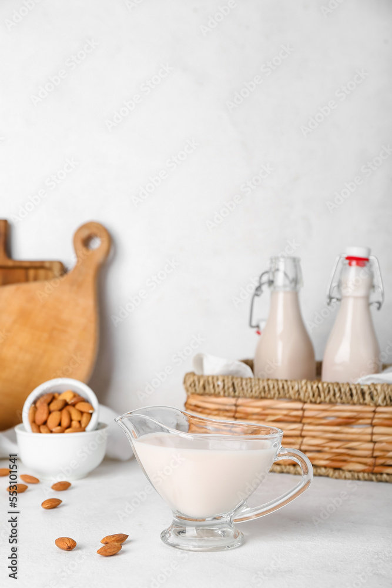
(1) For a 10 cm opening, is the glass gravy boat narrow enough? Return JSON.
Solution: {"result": false}
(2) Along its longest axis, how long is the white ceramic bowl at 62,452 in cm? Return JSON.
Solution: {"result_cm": 9.4}
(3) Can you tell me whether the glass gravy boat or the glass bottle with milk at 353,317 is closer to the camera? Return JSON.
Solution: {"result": "glass gravy boat"}
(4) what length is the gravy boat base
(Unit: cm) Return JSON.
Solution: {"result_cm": 7.3}
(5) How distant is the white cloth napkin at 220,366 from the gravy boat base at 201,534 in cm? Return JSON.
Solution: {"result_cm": 27.0}
